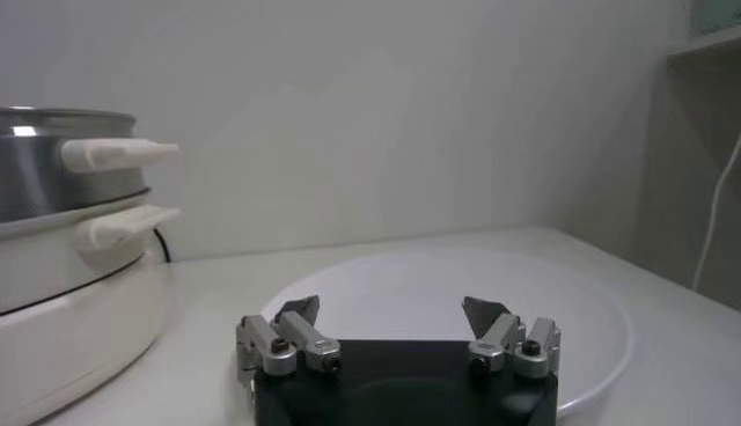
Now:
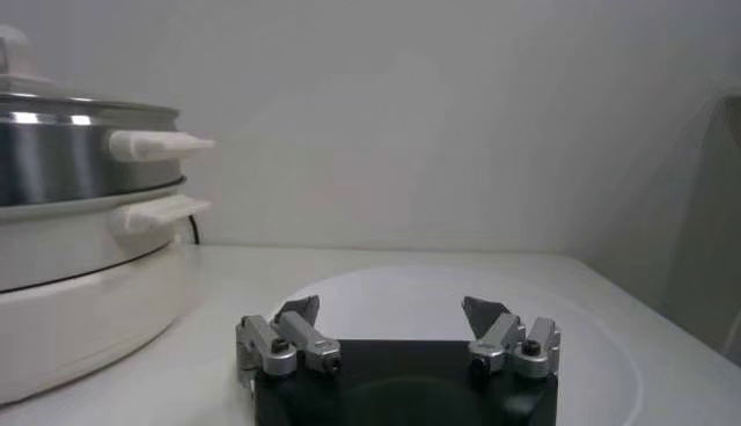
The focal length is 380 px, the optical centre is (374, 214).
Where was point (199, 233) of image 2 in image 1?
[169, 251]
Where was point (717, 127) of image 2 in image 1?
[658, 83]
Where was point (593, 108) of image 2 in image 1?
[545, 76]
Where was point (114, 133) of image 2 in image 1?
[65, 143]
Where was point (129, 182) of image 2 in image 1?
[88, 194]
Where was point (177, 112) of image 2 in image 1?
[134, 119]
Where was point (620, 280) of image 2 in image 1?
[591, 239]
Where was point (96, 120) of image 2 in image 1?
[43, 131]
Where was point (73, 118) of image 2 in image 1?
[15, 129]
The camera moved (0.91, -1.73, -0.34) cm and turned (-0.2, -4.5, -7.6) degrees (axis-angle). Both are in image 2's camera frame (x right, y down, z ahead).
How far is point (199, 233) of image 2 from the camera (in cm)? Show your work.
Same point in image 1: (169, 251)
Lens distortion: small
With the camera's turn undone = (169, 251) rotated by (0.2, 4.5, 7.6) degrees = (203, 224)
Disparity in y = 224 - 233 = -9 px, too small to triangulate
Estimated depth ≈ 66.7 cm
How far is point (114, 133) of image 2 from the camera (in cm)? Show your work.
Same point in image 1: (65, 143)
Lens distortion: small
With the camera's turn undone = (65, 143) rotated by (0.2, 4.5, 7.6) degrees = (123, 110)
Disparity in y = 110 - 133 = -23 px
Pixels from centre = 110 - 214 = -104 px
Depth = (focal length × move down - pixels from centre × move ahead) / disparity = (380 × (-1.73) - (-104) × (-0.34)) / (-23) = (-657.4 - 35.36) / (-23) = -692.76 / (-23) = 30.1 cm
